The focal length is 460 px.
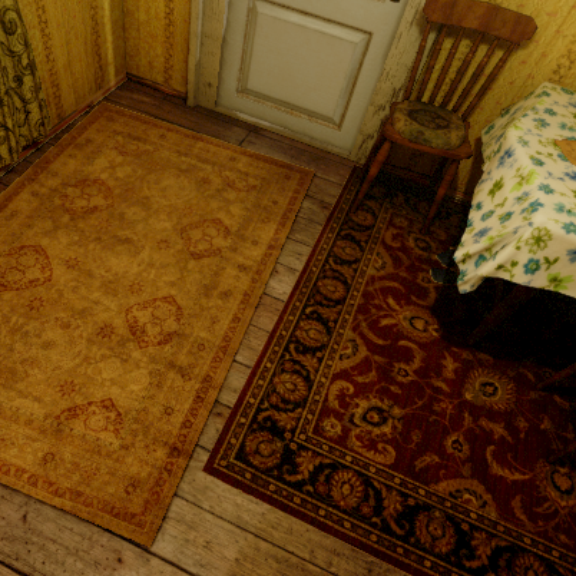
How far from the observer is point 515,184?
2.20m

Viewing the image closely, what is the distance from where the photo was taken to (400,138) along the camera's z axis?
2.77 m

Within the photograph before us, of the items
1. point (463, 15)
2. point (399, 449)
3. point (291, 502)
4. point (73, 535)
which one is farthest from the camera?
point (463, 15)

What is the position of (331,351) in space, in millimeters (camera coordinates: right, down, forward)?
(210, 338, 2372)

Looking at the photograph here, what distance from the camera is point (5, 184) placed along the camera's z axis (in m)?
2.66

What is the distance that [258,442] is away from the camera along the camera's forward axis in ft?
6.39

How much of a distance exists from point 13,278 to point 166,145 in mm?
1483

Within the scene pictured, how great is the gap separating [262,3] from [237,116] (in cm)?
73

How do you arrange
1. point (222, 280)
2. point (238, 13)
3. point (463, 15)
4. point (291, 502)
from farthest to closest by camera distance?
point (238, 13)
point (463, 15)
point (222, 280)
point (291, 502)

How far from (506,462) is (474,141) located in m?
2.04

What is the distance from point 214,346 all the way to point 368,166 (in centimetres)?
182

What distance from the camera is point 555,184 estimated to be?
2.12m

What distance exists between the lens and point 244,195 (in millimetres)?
3043

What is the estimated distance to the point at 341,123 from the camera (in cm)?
350

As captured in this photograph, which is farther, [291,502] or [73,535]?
[291,502]

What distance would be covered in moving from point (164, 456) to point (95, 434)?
0.31m

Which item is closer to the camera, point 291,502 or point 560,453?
point 291,502

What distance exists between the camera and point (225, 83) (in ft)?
11.7

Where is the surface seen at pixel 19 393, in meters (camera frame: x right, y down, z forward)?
(-1.17, 0.46, 1.82)

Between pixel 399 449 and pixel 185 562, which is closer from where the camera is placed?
pixel 185 562

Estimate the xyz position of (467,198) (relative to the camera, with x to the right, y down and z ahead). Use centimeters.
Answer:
(122, -60, 352)

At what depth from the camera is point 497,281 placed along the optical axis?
8.81ft

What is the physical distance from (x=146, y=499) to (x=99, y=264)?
1.29m
